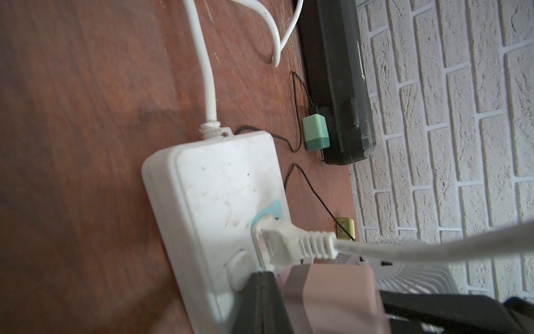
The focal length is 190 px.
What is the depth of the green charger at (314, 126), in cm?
24.8
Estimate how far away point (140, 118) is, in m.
0.09
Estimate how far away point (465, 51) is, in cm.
43.4
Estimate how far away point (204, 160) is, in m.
0.08
